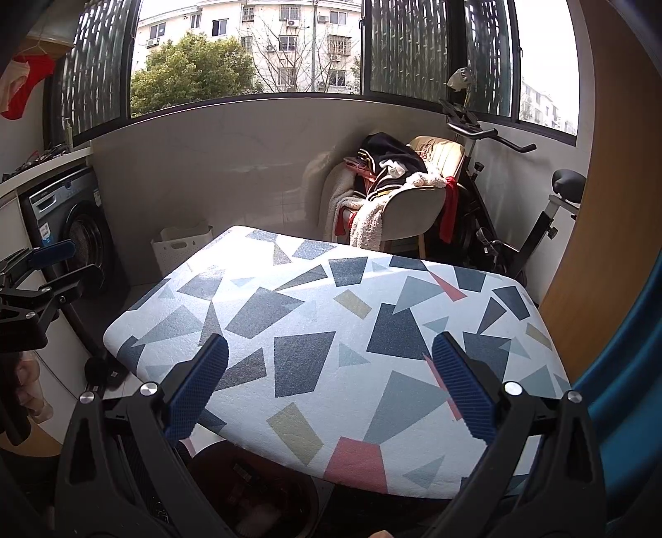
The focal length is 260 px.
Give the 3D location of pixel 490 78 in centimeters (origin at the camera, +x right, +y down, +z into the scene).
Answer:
(116.5, -136.8, 119.6)

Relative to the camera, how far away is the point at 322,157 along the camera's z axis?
1.32 metres

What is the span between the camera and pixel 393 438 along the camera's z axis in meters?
0.28

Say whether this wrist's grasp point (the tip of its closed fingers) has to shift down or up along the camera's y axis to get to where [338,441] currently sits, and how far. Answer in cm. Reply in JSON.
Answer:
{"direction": "down", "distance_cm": 19.8}

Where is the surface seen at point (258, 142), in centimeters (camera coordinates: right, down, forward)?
(-37.5, -63.8, 117.6)

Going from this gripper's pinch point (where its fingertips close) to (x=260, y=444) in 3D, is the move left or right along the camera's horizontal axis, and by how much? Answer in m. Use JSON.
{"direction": "left", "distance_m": 0.096}

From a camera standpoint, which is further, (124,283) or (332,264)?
(124,283)

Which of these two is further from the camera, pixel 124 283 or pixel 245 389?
pixel 124 283

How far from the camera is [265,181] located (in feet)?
4.27

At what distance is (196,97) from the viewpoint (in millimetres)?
1098

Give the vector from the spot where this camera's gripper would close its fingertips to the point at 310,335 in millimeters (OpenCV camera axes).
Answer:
(-38, 91, 323)

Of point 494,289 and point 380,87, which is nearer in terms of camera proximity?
point 494,289

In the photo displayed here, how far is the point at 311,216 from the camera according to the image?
1490 mm

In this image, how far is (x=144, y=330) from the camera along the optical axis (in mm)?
418

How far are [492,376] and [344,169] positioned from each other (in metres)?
1.32

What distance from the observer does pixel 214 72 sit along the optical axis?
1.07 metres

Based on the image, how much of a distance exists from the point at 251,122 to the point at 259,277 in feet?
3.06

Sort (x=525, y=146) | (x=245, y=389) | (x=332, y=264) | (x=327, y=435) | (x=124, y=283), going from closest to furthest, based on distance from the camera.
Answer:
(x=327, y=435) → (x=245, y=389) → (x=332, y=264) → (x=525, y=146) → (x=124, y=283)

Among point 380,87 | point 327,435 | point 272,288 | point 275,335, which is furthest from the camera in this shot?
point 380,87

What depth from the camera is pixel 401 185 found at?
1030 millimetres

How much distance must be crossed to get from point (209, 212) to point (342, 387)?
4.108 feet

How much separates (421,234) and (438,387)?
39.45 inches

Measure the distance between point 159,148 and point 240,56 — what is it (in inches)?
28.56

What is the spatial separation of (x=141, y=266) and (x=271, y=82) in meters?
1.36

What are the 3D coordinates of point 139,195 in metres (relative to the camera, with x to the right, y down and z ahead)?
(-1.052, -0.387, 1.070)

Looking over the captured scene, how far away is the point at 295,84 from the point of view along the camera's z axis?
122.1cm

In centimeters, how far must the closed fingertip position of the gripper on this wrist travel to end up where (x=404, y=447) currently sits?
26.8
